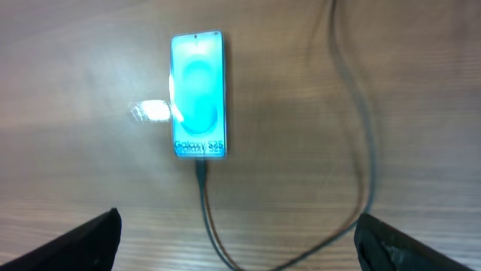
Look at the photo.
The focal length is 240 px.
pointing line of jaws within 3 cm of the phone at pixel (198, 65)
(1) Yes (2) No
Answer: (2) No
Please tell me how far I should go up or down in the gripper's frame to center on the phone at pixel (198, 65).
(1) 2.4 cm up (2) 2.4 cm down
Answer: (1) 2.4 cm up
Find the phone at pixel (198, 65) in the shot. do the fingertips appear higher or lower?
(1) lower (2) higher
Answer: (1) lower
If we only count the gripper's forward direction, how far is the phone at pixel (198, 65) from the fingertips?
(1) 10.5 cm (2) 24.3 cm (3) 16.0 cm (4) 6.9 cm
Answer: (2) 24.3 cm
